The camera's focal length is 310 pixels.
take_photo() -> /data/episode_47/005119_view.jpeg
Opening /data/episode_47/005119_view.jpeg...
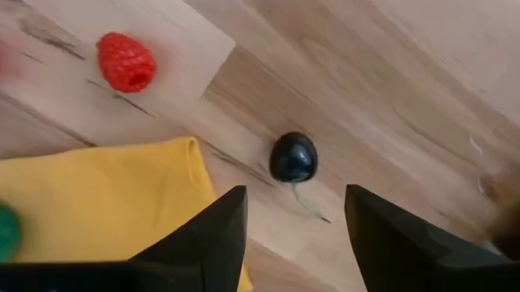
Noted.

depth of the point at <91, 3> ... 141 millimetres
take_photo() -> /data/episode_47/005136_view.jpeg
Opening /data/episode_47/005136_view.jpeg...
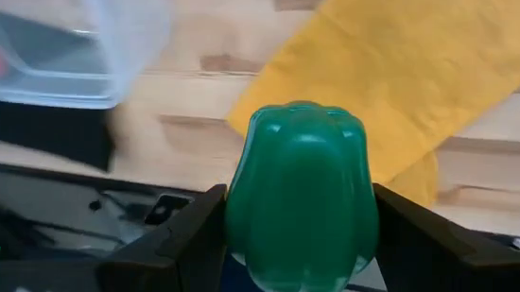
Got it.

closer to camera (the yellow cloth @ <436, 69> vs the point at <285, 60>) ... the yellow cloth @ <436, 69>
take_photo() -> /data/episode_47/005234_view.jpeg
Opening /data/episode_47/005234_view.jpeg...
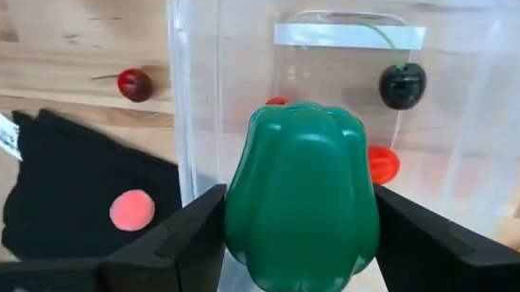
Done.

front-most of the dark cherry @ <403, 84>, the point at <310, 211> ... the point at <310, 211>
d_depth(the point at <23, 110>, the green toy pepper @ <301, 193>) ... 194 millimetres
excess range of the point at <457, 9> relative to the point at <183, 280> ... 91 millimetres
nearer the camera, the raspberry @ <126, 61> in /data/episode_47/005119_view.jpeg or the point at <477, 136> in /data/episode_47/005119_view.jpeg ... the raspberry @ <126, 61> in /data/episode_47/005119_view.jpeg
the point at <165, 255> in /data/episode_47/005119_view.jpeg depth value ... 61 millimetres
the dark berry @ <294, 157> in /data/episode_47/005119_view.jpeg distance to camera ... 148 millimetres
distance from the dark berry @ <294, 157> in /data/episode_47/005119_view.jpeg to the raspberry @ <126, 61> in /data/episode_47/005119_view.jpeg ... 86 millimetres
